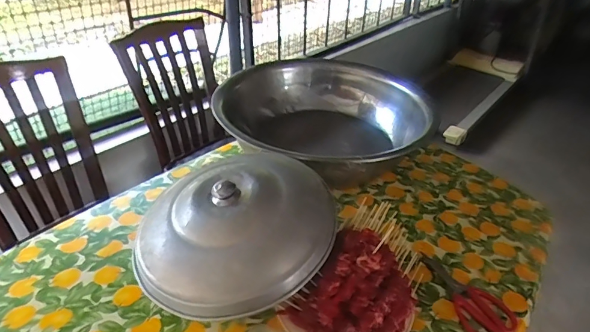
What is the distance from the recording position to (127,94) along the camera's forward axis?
1.69 m

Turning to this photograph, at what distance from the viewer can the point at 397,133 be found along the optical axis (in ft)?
4.19

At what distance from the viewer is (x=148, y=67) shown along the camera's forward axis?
1521mm

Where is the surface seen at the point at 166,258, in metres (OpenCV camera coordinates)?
(-0.206, 0.149, 0.661)

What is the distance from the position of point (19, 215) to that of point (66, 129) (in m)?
0.30

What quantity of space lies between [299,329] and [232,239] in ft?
0.65

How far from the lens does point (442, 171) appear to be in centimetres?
117.4

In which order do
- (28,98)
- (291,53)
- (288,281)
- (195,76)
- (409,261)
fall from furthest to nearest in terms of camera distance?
(291,53) > (195,76) > (28,98) > (409,261) > (288,281)

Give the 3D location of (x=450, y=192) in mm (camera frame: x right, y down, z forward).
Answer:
(422, 72, 1084)

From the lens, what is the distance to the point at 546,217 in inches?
40.05

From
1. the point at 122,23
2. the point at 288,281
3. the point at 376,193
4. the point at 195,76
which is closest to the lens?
the point at 288,281

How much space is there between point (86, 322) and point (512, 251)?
2.876 feet

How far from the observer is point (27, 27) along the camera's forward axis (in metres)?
1.34

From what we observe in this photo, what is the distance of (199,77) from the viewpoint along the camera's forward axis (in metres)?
1.76

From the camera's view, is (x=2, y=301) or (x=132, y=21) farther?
(x=132, y=21)

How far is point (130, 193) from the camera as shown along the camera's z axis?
1.02 m

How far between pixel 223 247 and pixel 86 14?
1191mm

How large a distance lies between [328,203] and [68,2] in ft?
3.92

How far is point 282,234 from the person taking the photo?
0.67 meters

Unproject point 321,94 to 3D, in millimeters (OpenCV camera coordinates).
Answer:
(88, -234, 1326)

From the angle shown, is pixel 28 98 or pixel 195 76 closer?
pixel 28 98

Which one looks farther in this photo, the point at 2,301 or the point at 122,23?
the point at 122,23

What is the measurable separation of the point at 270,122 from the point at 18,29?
2.769ft
